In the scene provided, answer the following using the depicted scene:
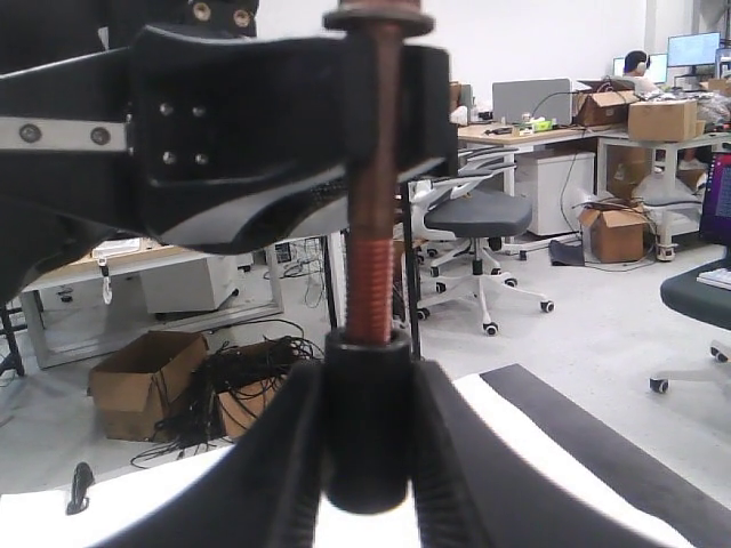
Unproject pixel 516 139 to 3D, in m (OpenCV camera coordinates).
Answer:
(0.846, -0.608, 3.170)

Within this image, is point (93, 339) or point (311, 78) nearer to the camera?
point (311, 78)

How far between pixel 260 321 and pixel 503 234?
123.5cm

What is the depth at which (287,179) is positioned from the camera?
10.9cm

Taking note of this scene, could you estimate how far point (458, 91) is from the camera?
14.194ft

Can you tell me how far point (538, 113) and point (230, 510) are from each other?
367.2 cm

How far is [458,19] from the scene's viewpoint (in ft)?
14.12

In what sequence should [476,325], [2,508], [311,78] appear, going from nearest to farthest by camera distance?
[311,78] < [2,508] < [476,325]

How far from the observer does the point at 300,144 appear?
10.4 cm

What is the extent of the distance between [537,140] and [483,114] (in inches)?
38.68

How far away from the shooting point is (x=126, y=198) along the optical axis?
0.469ft

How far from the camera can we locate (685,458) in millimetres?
1582

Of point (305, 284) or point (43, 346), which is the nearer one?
point (43, 346)

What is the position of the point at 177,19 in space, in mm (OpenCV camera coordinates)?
(-62, -74, 184)

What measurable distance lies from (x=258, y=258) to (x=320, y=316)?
3.005 feet

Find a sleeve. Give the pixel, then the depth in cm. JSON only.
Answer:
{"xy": [366, 458], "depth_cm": 10.4}

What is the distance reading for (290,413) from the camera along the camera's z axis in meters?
0.09

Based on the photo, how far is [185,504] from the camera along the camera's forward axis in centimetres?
6.8
